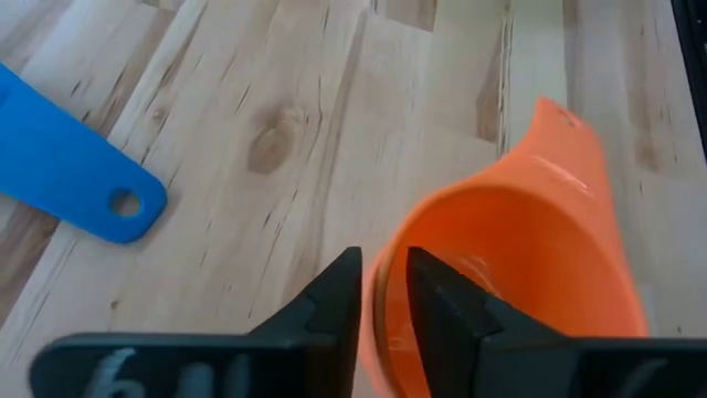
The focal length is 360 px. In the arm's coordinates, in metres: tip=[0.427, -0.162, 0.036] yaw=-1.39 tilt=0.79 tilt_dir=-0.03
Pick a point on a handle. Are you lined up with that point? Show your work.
Handle: at (67, 175)
Where the gripper would land if lowered straight down: (358, 290)
Error right in the image ~ -0.110 m
Error up in the image ~ 0.033 m
Image right, in the arm's axes = (cos(yaw), sin(yaw)) = (cos(-1.39), sin(-1.39)) = (0.180, -0.984)
Image up, in the arm's axes = (-sin(yaw), cos(yaw)) = (0.984, 0.180)
Move = error right * image right + error up * image up = -0.110 * (0.180, -0.984) + 0.033 * (0.984, 0.180) = (0.013, 0.114) m
New position = tip + move = (0.427, -0.162) + (0.013, 0.114) = (0.440, -0.048) m
Distance to move = sqrt(0.013**2 + 0.114**2) = 0.115 m
Lined up (within 0.02 m)? 0.115 >= 0.02, so no
